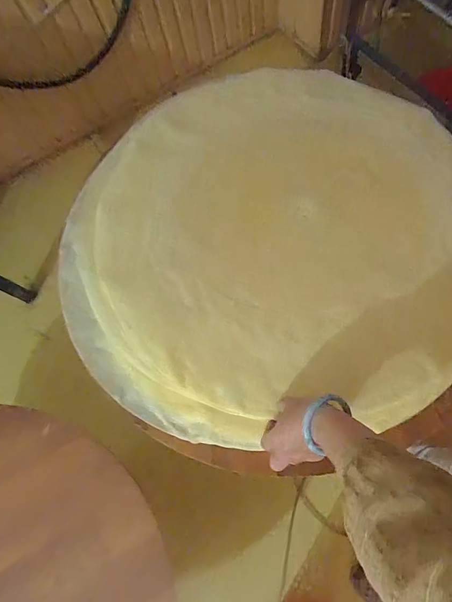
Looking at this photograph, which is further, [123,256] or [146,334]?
[123,256]

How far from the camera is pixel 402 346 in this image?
56.0 cm

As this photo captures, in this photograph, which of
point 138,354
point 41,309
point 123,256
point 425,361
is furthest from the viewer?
point 41,309

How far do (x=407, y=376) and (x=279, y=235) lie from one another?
0.31m

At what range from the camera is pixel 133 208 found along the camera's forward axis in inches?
27.54

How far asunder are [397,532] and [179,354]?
389 millimetres

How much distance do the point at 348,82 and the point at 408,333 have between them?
57.1 cm

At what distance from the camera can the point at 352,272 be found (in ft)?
2.07

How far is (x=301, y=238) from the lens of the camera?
660mm

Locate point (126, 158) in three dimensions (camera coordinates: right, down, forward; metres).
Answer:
(-0.172, -0.258, 0.738)

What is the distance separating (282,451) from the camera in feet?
1.56

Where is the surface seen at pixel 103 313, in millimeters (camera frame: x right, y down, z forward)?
(-182, 18, 640)

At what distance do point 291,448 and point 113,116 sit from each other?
150.2 cm

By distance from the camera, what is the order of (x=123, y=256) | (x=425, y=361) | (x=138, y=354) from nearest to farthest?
(x=425, y=361), (x=138, y=354), (x=123, y=256)

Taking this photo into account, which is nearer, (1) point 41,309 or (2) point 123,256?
(2) point 123,256

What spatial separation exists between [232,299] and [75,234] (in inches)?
11.85

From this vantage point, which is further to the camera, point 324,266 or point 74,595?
point 74,595

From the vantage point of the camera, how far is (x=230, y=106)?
0.75m

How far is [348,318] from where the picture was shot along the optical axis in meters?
0.59

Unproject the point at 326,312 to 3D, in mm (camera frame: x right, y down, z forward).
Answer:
(161, 17, 599)

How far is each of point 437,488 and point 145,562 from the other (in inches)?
24.76

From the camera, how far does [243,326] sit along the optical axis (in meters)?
0.60

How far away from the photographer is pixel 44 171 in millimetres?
1656
